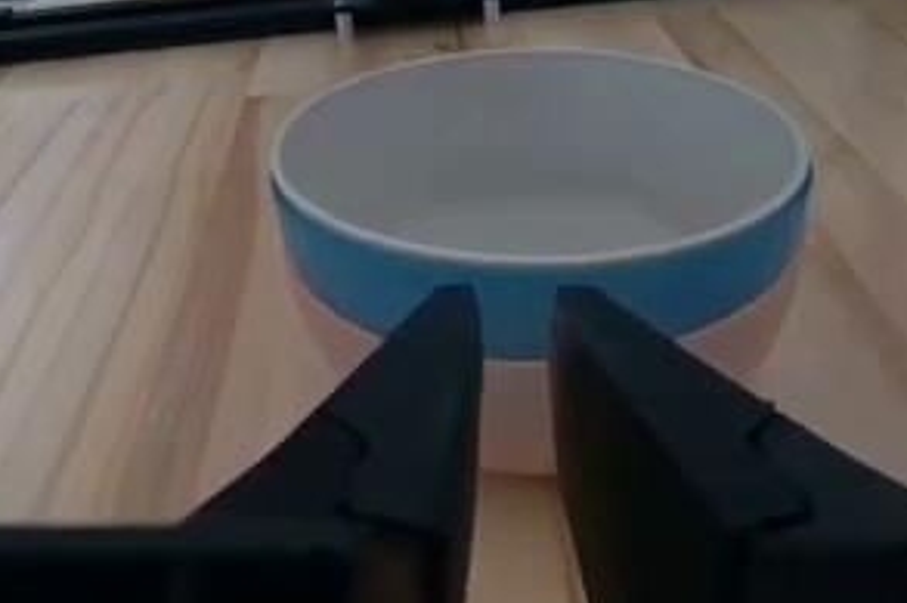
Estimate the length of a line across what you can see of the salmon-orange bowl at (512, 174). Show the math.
True size: about 14.7 cm
Opposite edges: (300, 306), (809, 197)
Size in pixels = sqrt((809 - 300)^2 + (306 - 197)^2) = 521 px
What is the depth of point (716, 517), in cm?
6.0
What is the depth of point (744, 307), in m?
0.273
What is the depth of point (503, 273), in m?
0.250
